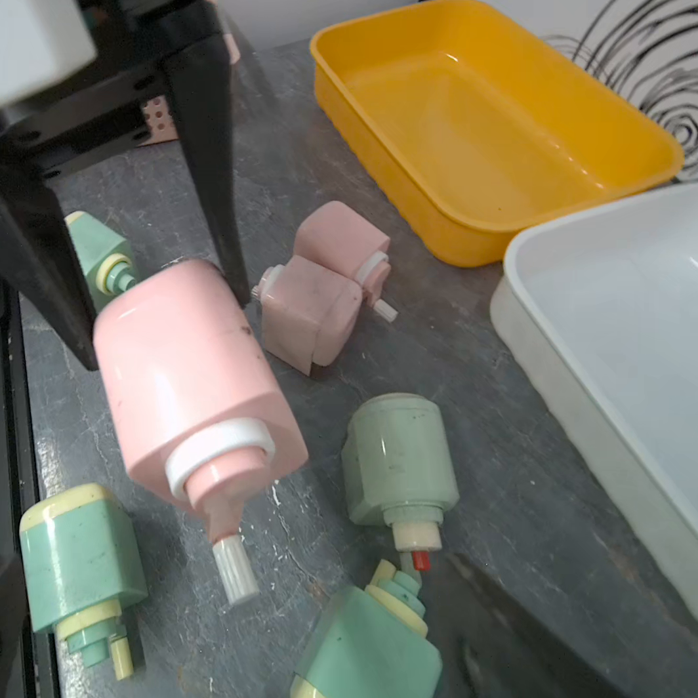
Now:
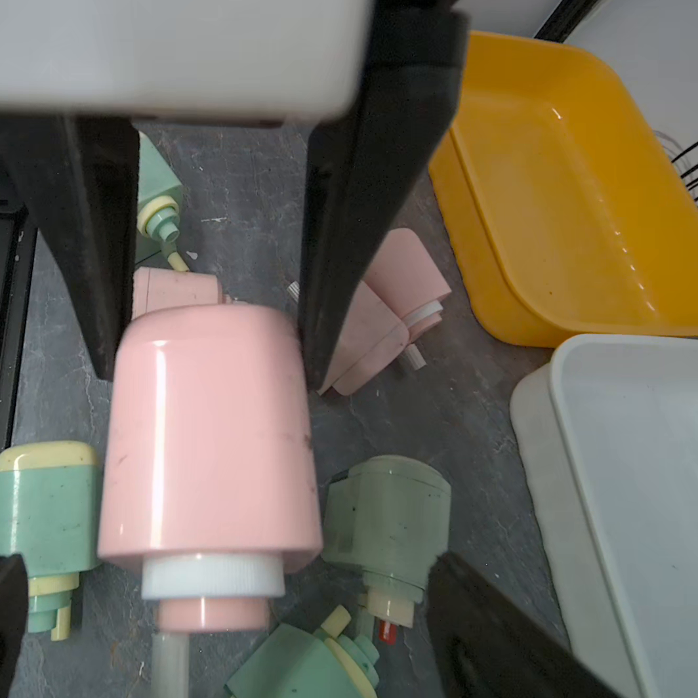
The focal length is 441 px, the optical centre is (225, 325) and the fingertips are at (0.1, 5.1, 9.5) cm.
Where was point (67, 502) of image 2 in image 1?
[88, 537]
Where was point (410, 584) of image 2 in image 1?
[424, 505]
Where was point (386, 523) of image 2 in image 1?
[383, 457]
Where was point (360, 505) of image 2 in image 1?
[359, 452]
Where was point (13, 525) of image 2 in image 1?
[46, 573]
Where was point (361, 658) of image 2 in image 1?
[399, 591]
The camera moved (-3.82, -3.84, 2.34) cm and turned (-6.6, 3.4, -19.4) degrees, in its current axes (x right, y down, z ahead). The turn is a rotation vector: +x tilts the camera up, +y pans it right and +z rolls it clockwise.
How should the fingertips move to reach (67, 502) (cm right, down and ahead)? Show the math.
Match in image 1: (88, 537)
Lens distortion: small
Corrected for the turn = (88, 537) rotated by (6.6, -3.4, 19.4) degrees = (12, 423)
Shift in y = 423 − 502 = -79 px
Pixels from centre = 423 − 325 = 98 px
Depth = (focal length × move down − pixels from centre × move ahead) ÷ shift = (441 × (-3.84) − 98 × 2.34) ÷ (-79) = (-1693.44 − 229.32) ÷ (-79) = -1922.76 ÷ (-79) = 24.3 cm
Right of the camera ≈ -8.7 cm
Down from the camera ≈ 9.1 cm
Offset = (right, down, depth) − fingertips = (-8.7, 9.1, 24.3) − (0.1, 5.1, 9.5) = (-8.8, 4.0, 14.8) cm
Between the fingers? no
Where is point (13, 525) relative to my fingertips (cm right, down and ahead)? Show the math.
Match in image 1: (46, 573)
Lens distortion: small
Corrected for the turn = (46, 573) rotated by (6.6, -3.4, 19.4) degrees = (-39, 442)
Shift in y = 442 − 525 = -83 px
Pixels from centre = 442 − 325 = 117 px
Depth = (focal length × move down − pixels from centre × move ahead) ÷ shift = (441 × (-3.84) − 117 × 2.34) ÷ (-83) = (-1693.44 − 273.78) ÷ (-83) = -1967.22 ÷ (-83) = 23.7 cm
Right of the camera ≈ -11.4 cm
Down from the camera ≈ 10.0 cm
Offset = (right, down, depth) − fingertips = (-11.4, 10.0, 23.7) − (0.1, 5.1, 9.5) = (-11.5, 4.9, 14.2) cm
Between the fingers? no
